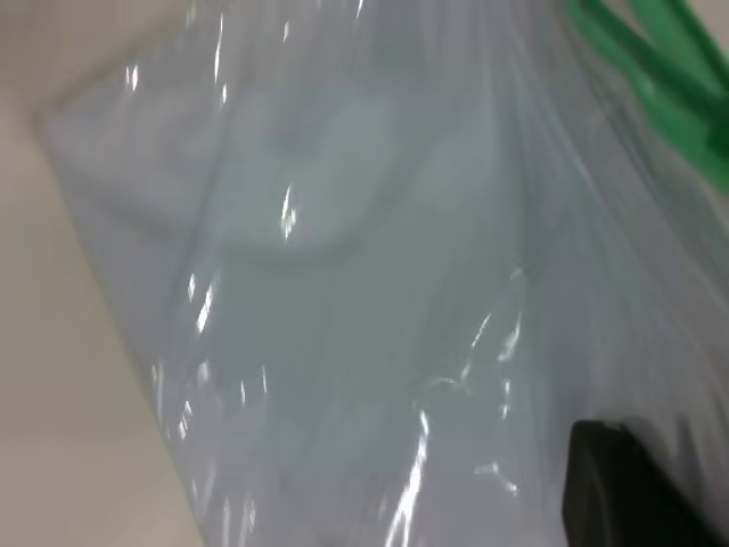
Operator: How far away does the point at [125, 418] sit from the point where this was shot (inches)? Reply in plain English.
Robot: Estimated at 11.2 inches.
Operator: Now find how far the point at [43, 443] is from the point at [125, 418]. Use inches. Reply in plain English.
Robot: My estimate is 1.5 inches.
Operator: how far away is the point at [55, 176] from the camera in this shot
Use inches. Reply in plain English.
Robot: 12.7 inches from the camera.
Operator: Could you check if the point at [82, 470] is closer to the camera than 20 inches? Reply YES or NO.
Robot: YES
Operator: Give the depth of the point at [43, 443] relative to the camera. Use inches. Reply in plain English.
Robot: 11.5 inches.
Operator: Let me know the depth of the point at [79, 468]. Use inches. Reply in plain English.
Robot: Looks like 11.2 inches.
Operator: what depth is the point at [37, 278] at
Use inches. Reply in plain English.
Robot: About 12.3 inches.
